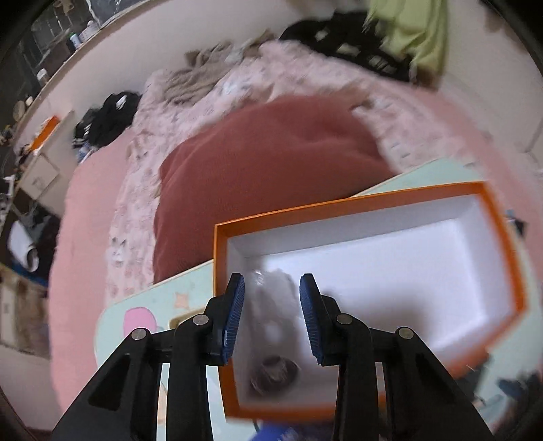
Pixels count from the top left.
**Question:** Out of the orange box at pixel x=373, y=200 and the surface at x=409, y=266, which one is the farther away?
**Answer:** the surface at x=409, y=266

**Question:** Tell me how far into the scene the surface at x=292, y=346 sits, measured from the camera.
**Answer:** 143 mm

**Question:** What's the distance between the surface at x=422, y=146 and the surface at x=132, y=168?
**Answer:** 774 mm

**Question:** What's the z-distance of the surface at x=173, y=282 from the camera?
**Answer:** 189 mm

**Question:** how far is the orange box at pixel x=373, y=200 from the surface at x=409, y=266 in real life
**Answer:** 78 mm

